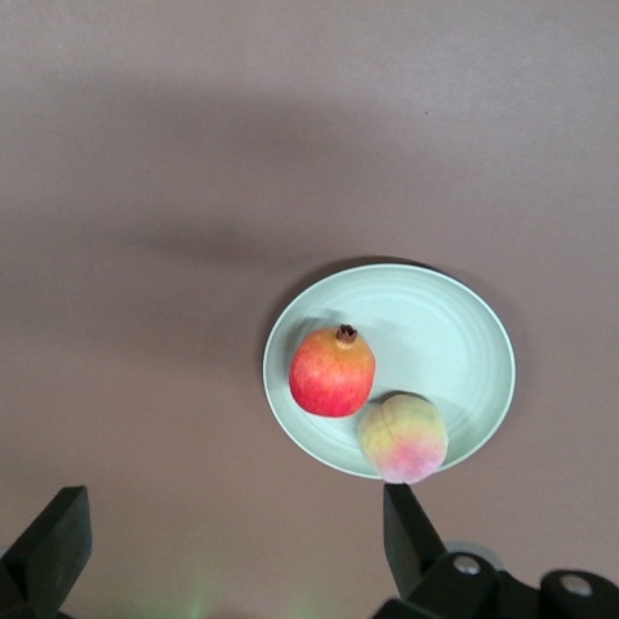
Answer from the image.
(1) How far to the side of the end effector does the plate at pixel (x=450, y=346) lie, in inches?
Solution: right: 7.0
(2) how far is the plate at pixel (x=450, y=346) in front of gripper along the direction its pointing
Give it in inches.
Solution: 11.4
